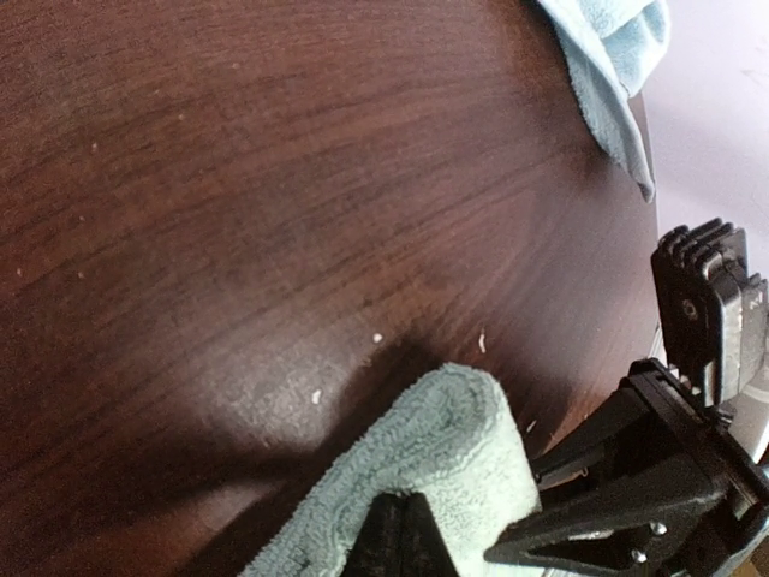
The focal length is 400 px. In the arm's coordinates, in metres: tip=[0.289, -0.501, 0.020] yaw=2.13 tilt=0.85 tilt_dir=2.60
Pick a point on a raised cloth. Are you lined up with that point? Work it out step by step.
Raised cloth: at (445, 439)
Spot straight below the gripper: (365, 491)
Offset right in the picture ≈ 0.012 m
Offset up in the picture ≈ 0.019 m
Picture right, in the arm's axes = (cos(yaw), sin(yaw)) = (cos(2.13), sin(2.13)) = (-0.531, 0.848)
Picture up, in the arm's axes = (-sin(yaw), cos(yaw)) = (-0.848, -0.531)
Move = offset right × picture right + offset up × picture up = 0.012 × (-0.531, 0.848) + 0.019 × (-0.848, -0.531) = (-0.022, 0.000) m
New position = tip + move = (0.289, -0.501) + (-0.022, 0.000) = (0.267, -0.501) m
Distance to move = √((-0.022)² + 0.000²) = 0.022 m
Lined up (within 0.02 m)? 0.022 ≥ 0.02, so no
